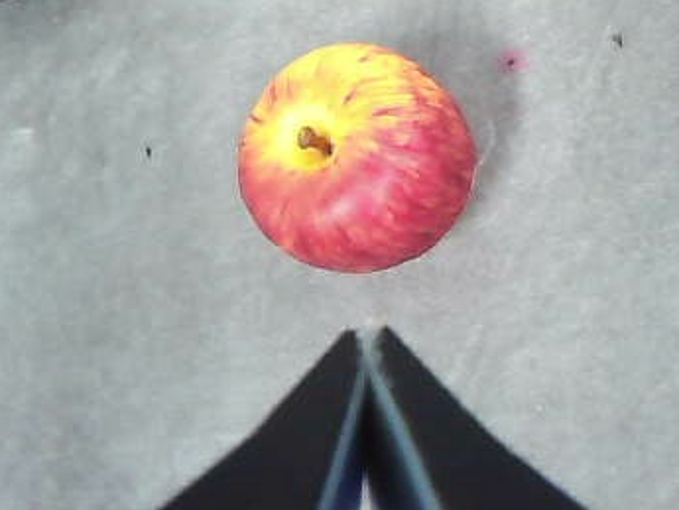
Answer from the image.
As the crow flies, the apple at pixel x=359, y=156 to point x=294, y=312 is 0.096 meters.
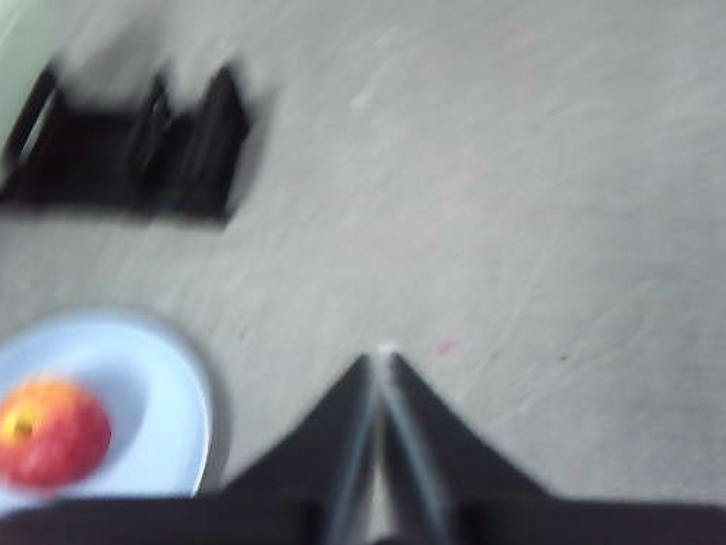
As the crow flies, the plate at pixel x=158, y=406 to the apple at pixel x=43, y=434 is 0.089 meters.
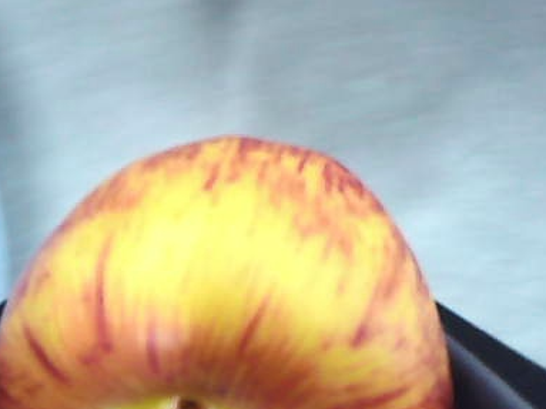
As the crow flies, the apple at pixel x=221, y=338 to point x=408, y=59 is 0.133 meters.
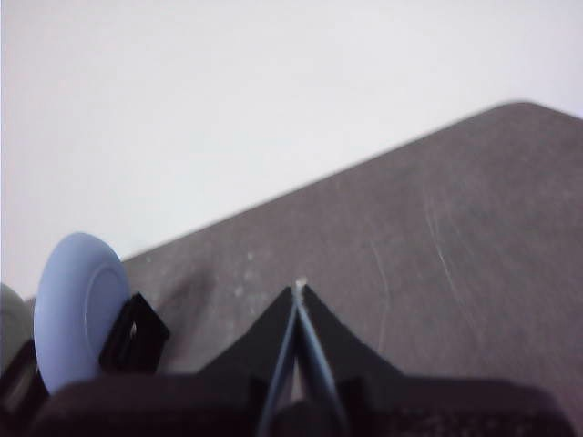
As the crow flies, the blue plate at pixel x=77, y=309 to point x=272, y=390 is 0.395 meters.
